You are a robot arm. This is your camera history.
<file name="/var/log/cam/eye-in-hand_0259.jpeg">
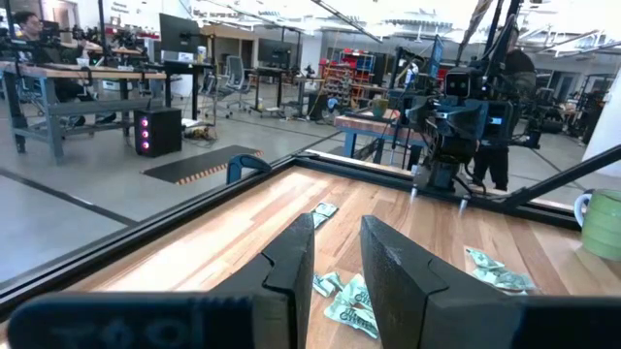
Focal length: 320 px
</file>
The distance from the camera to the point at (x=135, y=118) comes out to 3.30 m.
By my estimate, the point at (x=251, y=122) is 5.39 m from the camera.
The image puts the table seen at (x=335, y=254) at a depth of 0.45 m.
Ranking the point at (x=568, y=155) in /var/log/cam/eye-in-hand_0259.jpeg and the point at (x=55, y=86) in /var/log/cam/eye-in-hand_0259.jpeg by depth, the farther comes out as the point at (x=568, y=155) in /var/log/cam/eye-in-hand_0259.jpeg.
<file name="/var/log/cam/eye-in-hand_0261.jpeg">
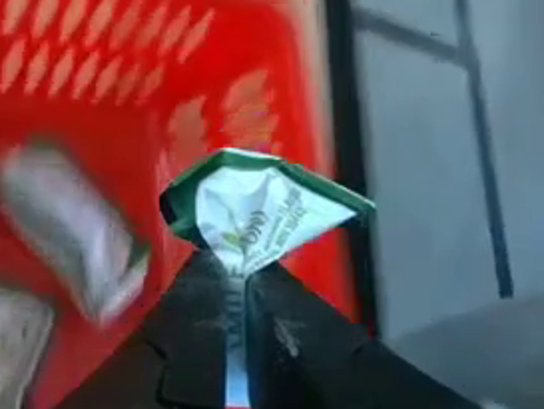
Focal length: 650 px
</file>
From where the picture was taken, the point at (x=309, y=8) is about 0.27 m away.
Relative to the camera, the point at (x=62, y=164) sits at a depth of 0.17 m.
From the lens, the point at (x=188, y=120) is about 0.19 m away.
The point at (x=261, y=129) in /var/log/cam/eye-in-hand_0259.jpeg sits 5.00 m from the camera.
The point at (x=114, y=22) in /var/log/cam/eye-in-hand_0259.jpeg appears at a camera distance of 4.03 m.
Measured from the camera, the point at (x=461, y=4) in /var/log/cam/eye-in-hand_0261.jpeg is 2.09 m away.
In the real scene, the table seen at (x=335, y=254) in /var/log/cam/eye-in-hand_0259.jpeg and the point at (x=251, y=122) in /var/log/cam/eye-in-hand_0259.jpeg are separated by 5.16 m, point to point.
